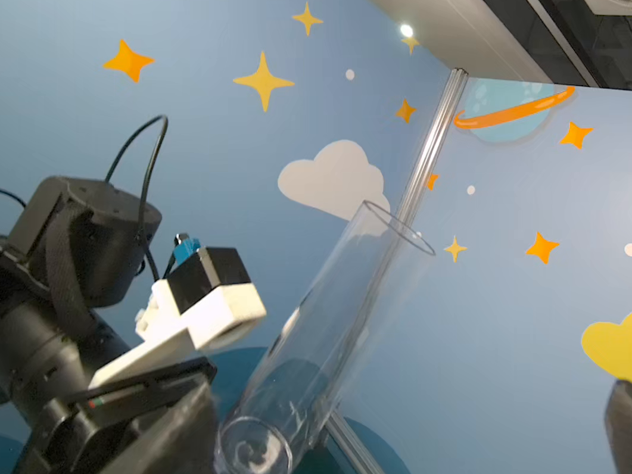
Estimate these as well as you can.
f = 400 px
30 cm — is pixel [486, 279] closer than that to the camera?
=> No
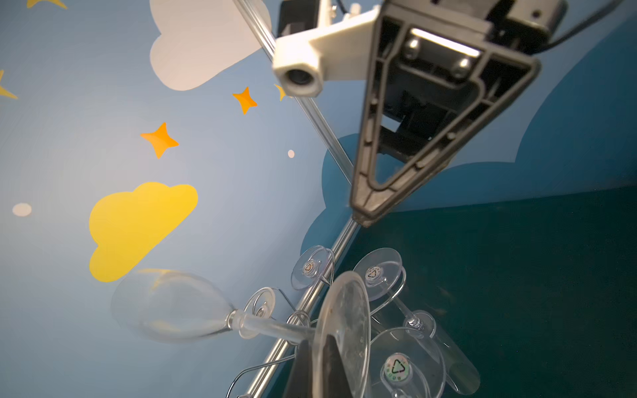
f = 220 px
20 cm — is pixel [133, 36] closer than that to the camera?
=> No
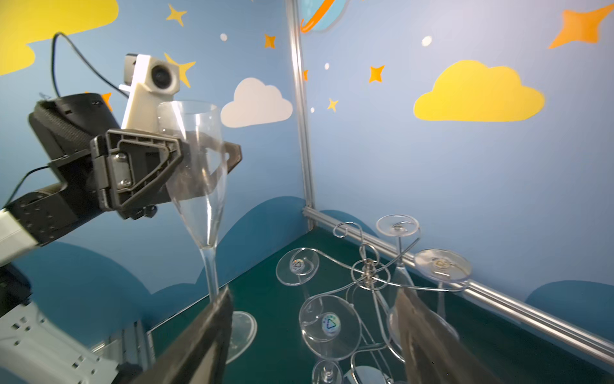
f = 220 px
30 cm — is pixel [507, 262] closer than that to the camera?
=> No
